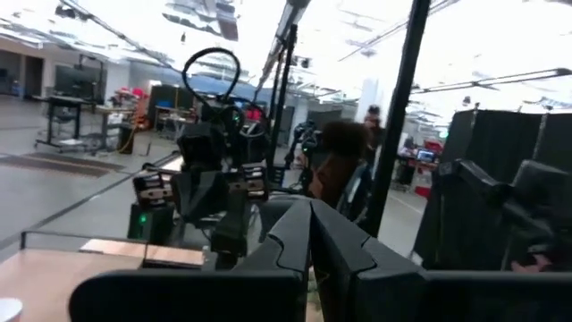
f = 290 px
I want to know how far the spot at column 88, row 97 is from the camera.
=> The spot at column 88, row 97 sits about 493.5 centimetres away.
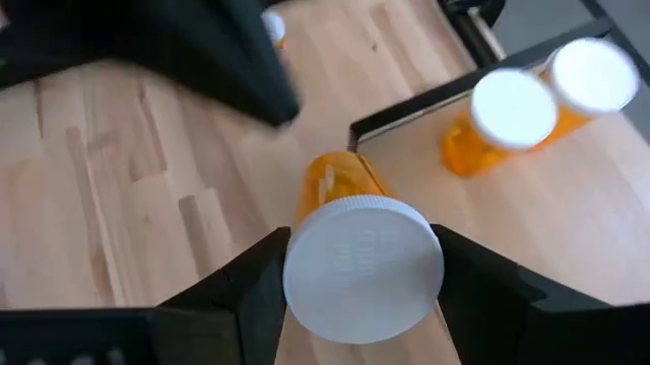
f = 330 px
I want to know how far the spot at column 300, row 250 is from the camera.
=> The spot at column 300, row 250 sits about 8.6 centimetres away.
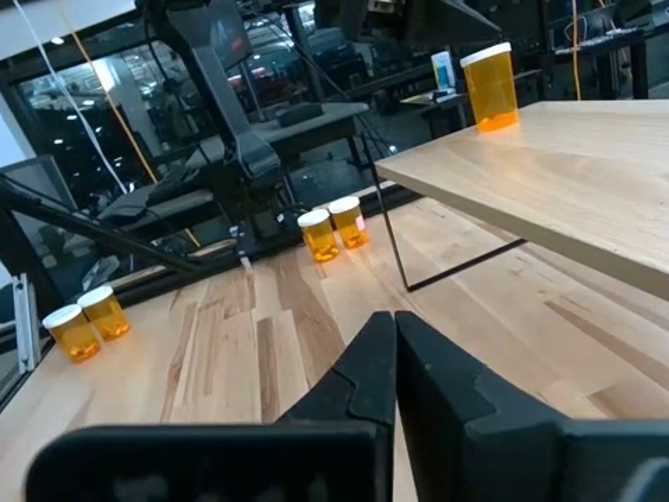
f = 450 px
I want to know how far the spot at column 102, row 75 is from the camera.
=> The spot at column 102, row 75 sits about 349.6 centimetres away.
